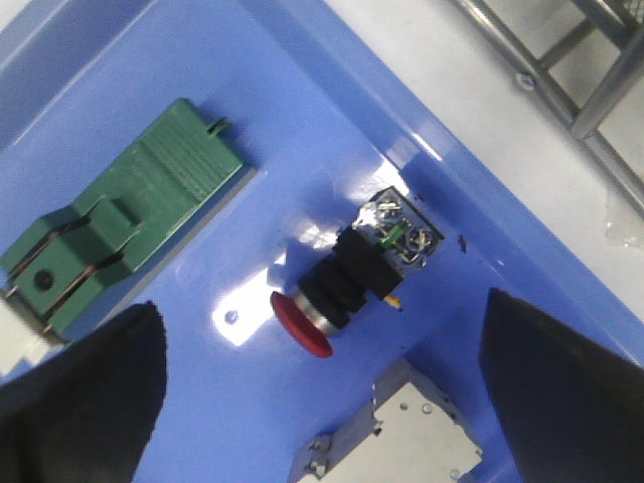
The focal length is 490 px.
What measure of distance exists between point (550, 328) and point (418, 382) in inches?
5.25

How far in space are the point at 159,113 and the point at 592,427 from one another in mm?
235

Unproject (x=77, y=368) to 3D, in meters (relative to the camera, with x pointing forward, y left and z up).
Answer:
(0.080, 0.039, -0.024)

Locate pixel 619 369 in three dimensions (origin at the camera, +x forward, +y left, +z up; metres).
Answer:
(0.079, -0.047, -0.024)

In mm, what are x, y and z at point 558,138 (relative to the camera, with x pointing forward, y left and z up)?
(244, -116, 40)

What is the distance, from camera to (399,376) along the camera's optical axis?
0.22 meters

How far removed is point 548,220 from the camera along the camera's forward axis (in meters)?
0.24

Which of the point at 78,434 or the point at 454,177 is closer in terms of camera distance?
the point at 78,434

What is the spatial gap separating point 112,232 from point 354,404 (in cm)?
14.1

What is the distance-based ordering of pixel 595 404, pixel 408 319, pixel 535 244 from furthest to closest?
pixel 408 319 > pixel 535 244 > pixel 595 404

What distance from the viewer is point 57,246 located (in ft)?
0.69

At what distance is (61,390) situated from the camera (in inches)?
2.94

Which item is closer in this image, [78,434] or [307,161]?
[78,434]

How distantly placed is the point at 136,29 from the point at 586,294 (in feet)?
0.82

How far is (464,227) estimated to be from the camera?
0.24 meters

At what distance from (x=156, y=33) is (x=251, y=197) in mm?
98

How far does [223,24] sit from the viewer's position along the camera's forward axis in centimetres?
25.4

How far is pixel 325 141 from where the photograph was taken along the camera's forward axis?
0.25m

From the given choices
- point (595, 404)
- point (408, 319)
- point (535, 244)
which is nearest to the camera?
point (595, 404)

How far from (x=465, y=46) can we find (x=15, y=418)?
0.24 meters

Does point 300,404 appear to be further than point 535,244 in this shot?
Yes

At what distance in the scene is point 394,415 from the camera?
0.21 meters

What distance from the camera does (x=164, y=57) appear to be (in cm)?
25.6
